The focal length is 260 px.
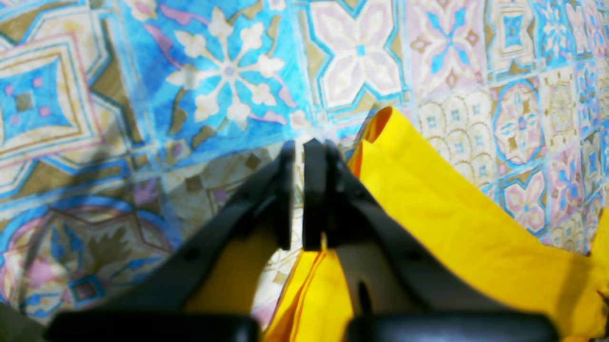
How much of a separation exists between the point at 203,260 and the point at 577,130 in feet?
1.455

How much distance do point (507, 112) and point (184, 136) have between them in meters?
0.286

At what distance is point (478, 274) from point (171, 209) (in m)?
0.251

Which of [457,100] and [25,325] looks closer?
[25,325]

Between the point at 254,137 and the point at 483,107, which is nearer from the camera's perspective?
the point at 254,137

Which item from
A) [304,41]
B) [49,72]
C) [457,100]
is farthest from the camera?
[457,100]

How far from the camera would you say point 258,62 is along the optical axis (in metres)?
0.149

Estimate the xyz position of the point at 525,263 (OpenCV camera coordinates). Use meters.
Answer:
(0.214, 0.090, 0.253)

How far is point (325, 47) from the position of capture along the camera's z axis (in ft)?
0.546

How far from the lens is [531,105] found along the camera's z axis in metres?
0.267

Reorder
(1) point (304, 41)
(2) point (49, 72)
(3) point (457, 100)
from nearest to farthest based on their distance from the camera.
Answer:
(2) point (49, 72)
(1) point (304, 41)
(3) point (457, 100)

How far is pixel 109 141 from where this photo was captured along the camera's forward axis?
0.123 metres

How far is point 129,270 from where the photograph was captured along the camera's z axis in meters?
0.127

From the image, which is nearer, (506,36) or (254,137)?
(254,137)

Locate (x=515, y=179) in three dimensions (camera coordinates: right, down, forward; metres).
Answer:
(0.211, 0.006, 0.262)

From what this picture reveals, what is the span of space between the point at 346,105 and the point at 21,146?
16.8 centimetres

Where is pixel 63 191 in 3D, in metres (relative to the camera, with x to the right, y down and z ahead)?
(-0.113, 0.008, 0.117)

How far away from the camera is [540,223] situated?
287 millimetres

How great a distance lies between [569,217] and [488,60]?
0.797 feet

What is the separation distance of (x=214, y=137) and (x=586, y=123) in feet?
1.479

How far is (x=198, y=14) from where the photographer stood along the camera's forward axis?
0.135 meters

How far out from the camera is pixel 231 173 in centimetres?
14.6

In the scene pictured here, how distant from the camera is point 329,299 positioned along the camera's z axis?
170 mm
